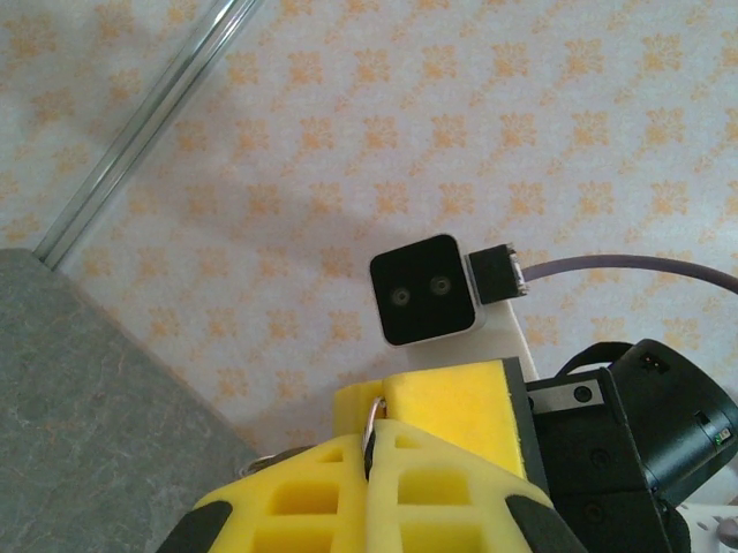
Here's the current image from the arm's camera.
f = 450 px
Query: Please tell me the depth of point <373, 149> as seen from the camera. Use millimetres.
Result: About 646 millimetres
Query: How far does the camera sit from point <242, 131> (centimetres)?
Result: About 66.1 centimetres
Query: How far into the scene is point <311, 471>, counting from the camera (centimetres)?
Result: About 7.4 centimetres
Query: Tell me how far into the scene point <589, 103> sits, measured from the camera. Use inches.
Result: About 23.9 inches
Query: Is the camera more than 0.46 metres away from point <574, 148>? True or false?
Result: True
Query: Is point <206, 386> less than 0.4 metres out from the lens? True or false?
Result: False
